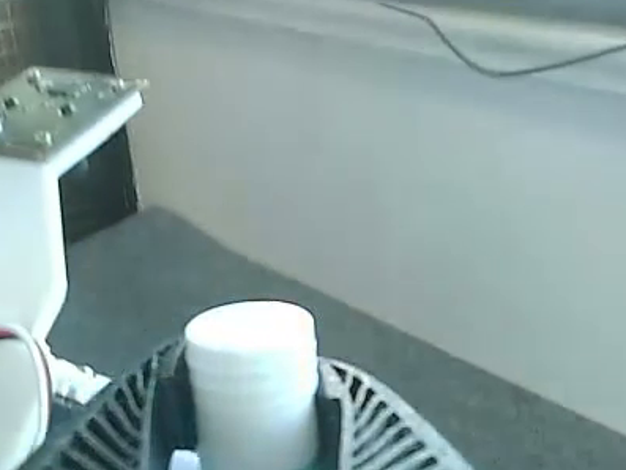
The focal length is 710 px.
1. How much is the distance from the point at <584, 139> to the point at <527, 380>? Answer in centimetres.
Somewhere around 21.3 centimetres.
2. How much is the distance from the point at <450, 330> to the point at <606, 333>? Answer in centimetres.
Somewhere around 12.5 centimetres.
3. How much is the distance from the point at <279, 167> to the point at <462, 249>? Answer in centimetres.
Somewhere around 16.5 centimetres.
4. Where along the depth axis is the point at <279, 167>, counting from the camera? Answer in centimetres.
Around 57.8 centimetres.
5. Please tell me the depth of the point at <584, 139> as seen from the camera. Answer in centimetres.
About 40.1 centimetres.
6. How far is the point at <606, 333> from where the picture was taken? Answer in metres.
Somewhere near 0.470 metres.
